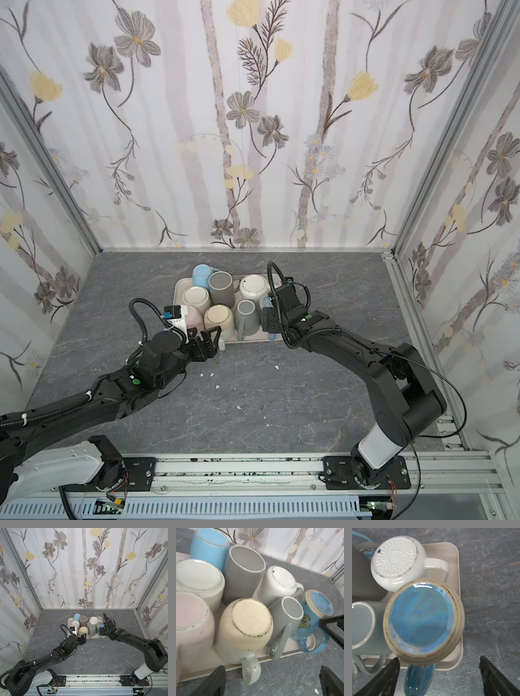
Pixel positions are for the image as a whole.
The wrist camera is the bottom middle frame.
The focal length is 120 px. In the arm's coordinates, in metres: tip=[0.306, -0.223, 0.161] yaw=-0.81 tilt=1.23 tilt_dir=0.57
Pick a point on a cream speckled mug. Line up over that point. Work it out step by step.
Cream speckled mug: pixel (247, 621)
Spot straight below the gripper: (230, 693)
Gap right in the image ≈ -0.012 m, after correcting for the viewing angle (in raw pixels, the point is right of the landing spot)
Gap up in the image ≈ 0.076 m
Image right, in the arm's axes = (cos(yaw), sin(yaw)) = (cos(-0.81), sin(-0.81)) = (0.689, -0.724)
Image up, in the arm's axes = (-sin(yaw), cos(yaw)) = (0.724, 0.689)
Move = gap right · image right + gap up · image up = -0.012 · (0.689, -0.724) + 0.076 · (0.724, 0.689) = (0.047, 0.061) m
Target = tip + move = (0.306, -0.223) + (0.047, 0.061) = (0.353, -0.162) m
Length of the move = √(0.047² + 0.061²) = 0.077 m
Lined up before moving (within 0.02 m)? 0.077 ≥ 0.02, so no
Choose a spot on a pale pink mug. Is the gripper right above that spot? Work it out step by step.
Pale pink mug: pixel (181, 610)
Spot straight below the gripper: (230, 693)
Gap right in the image ≈ -0.091 m
Gap up in the image ≈ 0.061 m
Image right, in the arm's axes = (cos(yaw), sin(yaw)) = (cos(-0.81), sin(-0.81)) = (0.689, -0.724)
Image up, in the arm's axes = (-sin(yaw), cos(yaw)) = (0.724, 0.689)
Move = gap right · image right + gap up · image up = -0.091 · (0.689, -0.724) + 0.061 · (0.724, 0.689) = (-0.019, 0.108) m
Target = tip + move = (0.306, -0.223) + (-0.019, 0.108) = (0.287, -0.115) m
Length of the move = √((-0.019)² + 0.108²) = 0.110 m
Lined up (within 0.02 m)? 0.110 ≥ 0.02, so no
